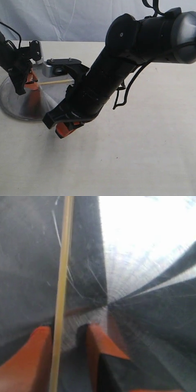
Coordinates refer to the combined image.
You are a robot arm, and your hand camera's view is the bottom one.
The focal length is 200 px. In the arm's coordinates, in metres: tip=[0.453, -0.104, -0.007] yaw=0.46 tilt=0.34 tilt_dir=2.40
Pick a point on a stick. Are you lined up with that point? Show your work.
Stick: pixel (63, 269)
Spot straight below the gripper: (73, 332)
Error right in the picture ~ -0.006 m
Error up in the picture ~ 0.042 m
Picture right, in the arm's axes = (cos(yaw), sin(yaw)) = (cos(0.46), sin(0.46)) = (0.896, 0.444)
Picture up, in the arm's axes = (-sin(yaw), cos(yaw)) = (-0.444, 0.896)
Move = error right * picture right + error up * picture up = -0.006 * (0.896, 0.444) + 0.042 * (-0.444, 0.896) = (-0.024, 0.035) m
Target = tip + move = (0.453, -0.104) + (-0.024, 0.035) = (0.429, -0.069) m
Distance to move = sqrt((-0.024)**2 + 0.035**2) = 0.042 m
Lined up (within 0.02 m)? 0.042 >= 0.02, so no
